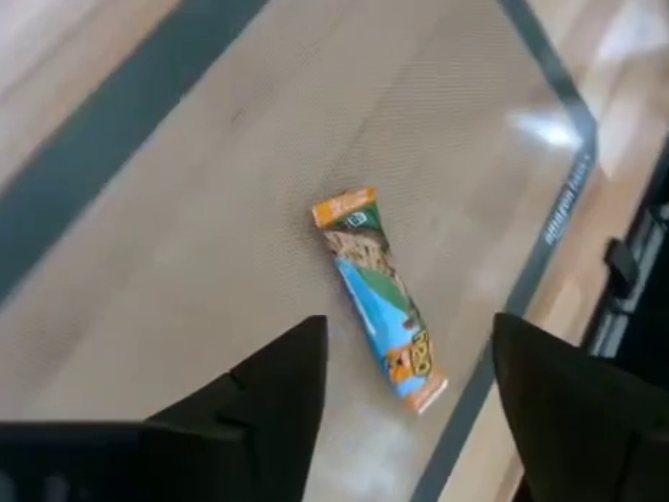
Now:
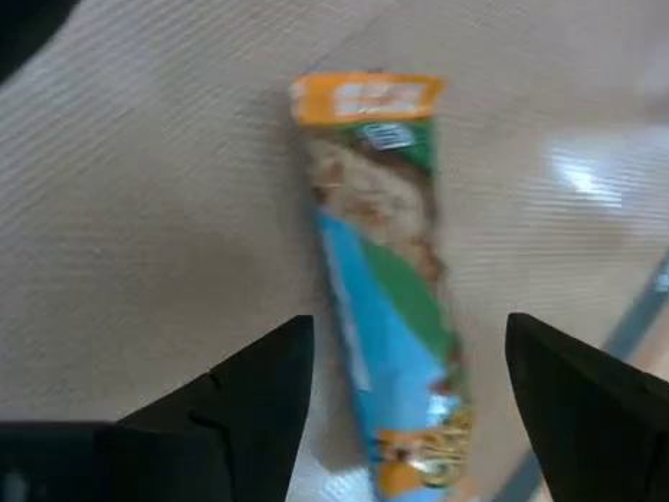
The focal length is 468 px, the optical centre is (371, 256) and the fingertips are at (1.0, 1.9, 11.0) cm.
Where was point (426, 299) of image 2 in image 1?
[392, 286]
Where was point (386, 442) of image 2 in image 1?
[390, 357]
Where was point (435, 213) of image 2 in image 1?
[386, 247]
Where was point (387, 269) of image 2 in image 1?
[371, 277]
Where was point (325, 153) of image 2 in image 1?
[332, 235]
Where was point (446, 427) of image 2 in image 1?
[416, 343]
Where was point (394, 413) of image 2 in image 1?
[390, 342]
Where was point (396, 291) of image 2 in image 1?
[377, 285]
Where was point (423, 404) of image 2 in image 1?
[402, 334]
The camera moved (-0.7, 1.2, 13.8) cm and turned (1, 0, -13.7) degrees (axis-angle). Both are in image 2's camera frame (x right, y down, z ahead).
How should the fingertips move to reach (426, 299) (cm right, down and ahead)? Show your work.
Match in image 1: (392, 286)
Lens distortion: small
Without the rotation = (392, 286) rotated by (-1, 0, 13.7) degrees = (383, 298)
Parallax in x = 383 - 426 = -43 px
Pixels from centre = 383 - 371 = 12 px
Depth = (focal length × move right - pixels from centre × move ahead) / parallax = (468 × (-0.7) - 12 × 13.8) / (-43) = (-327.6 - 165.6) / (-43) = -493.2 / (-43) = 11.5 cm
Right of the camera = (x - centre x) × depth / focal length = (426 - 371) × 11.5 / 468 = 1.4 cm
Down from the camera = (y - centre y) × depth / focal length = (299 - 256) × 11.5 / 468 = 1.1 cm
Offset = (right, down, depth) - fingertips = (1.4, 1.1, 11.5) - (1.0, 1.9, 11.0) = (0.4, -0.8, 0.5) cm
Between the fingers? maybe
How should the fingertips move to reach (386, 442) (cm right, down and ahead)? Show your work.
Match in image 1: (390, 357)
Lens distortion: small
Without the rotation = (390, 357) rotated by (-1, 0, 13.7) degrees = (365, 367)
Parallax in y = 367 - 442 = -75 px
Pixels from centre = 367 - 256 = 111 px
Depth = (focal length × move down - pixels from centre × move ahead) / parallax = (468 × 1.2 - 111 × 13.8) / (-75) = (561.6 - 1531.8) / (-75) = -970.2 / (-75) = 12.9 cm
Right of the camera = (x - centre x) × depth / focal length = (386 - 371) × 12.9 / 468 = 0.4 cm
Down from the camera = (y - centre y) × depth / focal length = (442 - 256) × 12.9 / 468 = 5.1 cm
Offset = (right, down, depth) - fingertips = (0.4, 5.1, 12.9) - (1.0, 1.9, 11.0) = (-0.6, 3.2, 1.9) cm
Between the fingers? no
